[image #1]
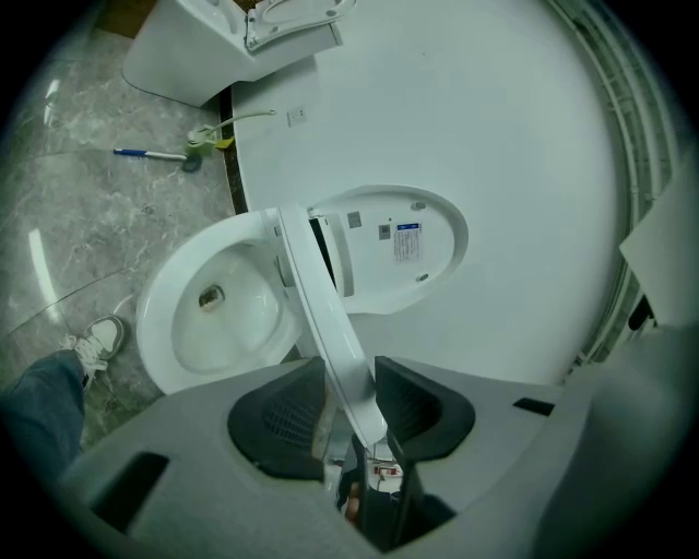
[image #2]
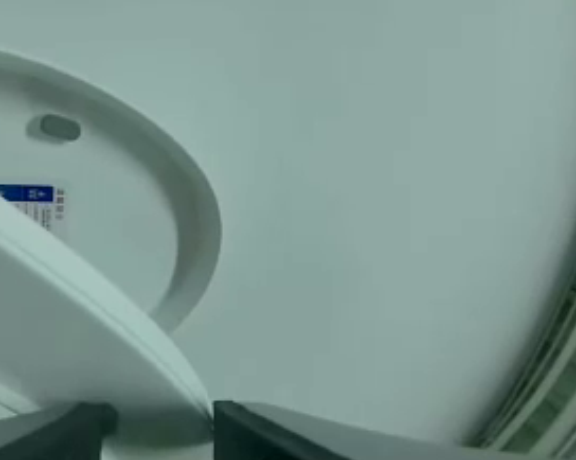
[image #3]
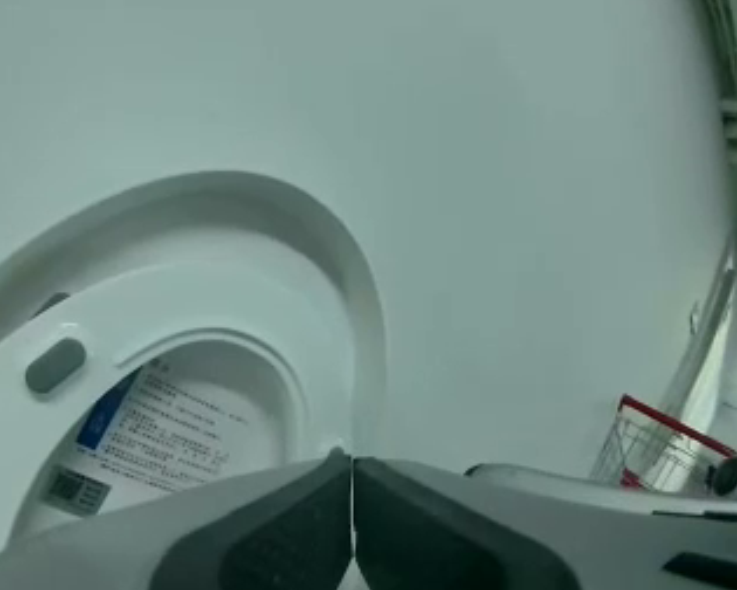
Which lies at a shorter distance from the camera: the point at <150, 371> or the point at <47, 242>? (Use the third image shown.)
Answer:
The point at <47, 242>.
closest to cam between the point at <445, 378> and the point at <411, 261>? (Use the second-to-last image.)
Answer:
The point at <411, 261>.
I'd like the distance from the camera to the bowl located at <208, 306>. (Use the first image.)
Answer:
431 millimetres.
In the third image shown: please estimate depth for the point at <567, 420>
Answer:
789 millimetres.
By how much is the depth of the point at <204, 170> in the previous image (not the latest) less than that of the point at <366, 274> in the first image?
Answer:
212 millimetres.
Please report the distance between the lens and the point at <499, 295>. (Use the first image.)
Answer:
631 millimetres.
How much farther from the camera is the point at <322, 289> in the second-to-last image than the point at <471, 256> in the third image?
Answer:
139 millimetres.
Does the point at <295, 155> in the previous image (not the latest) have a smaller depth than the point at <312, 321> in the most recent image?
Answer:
No.
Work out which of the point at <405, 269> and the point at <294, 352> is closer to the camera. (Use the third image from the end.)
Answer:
The point at <405, 269>.
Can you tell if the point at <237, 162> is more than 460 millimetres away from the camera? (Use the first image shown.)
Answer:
Yes.
